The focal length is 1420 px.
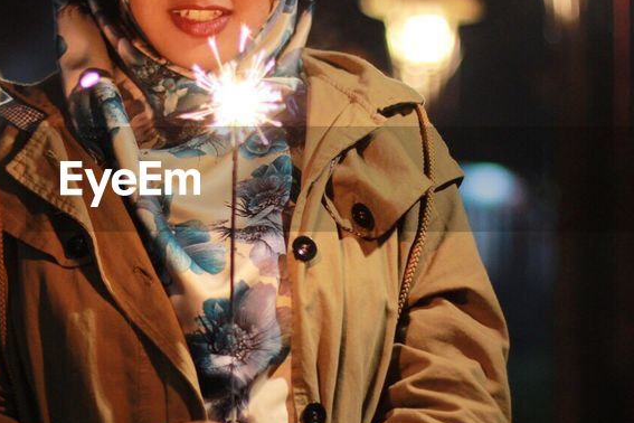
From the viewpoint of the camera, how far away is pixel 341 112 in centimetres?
226

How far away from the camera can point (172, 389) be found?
83.1 inches

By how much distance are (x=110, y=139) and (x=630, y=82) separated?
6236 mm

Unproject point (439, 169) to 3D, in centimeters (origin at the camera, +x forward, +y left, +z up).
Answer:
(228, -20, 7)

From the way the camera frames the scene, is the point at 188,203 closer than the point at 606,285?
Yes

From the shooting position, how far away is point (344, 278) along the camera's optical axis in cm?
218

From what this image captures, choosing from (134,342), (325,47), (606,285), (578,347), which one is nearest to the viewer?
(134,342)

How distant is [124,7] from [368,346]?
0.65 meters

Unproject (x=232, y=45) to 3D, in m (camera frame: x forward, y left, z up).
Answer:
(2.26, 0.14, 0.27)

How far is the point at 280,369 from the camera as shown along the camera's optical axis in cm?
214

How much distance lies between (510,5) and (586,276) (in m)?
6.59

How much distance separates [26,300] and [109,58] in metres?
0.42

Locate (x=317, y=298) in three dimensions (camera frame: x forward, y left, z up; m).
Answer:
(2.16, 0.00, -0.13)

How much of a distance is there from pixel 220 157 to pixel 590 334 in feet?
23.8

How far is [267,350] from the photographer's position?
2.13 metres

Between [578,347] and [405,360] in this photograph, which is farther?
[578,347]

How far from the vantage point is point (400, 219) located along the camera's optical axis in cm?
224

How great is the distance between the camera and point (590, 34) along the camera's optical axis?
16.9ft

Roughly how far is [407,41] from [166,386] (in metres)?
1.02

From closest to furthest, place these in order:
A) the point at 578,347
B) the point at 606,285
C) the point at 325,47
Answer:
the point at 325,47 < the point at 578,347 < the point at 606,285

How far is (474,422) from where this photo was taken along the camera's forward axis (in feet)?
7.17

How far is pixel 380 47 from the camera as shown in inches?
106

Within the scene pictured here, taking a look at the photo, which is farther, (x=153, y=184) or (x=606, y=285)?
(x=606, y=285)
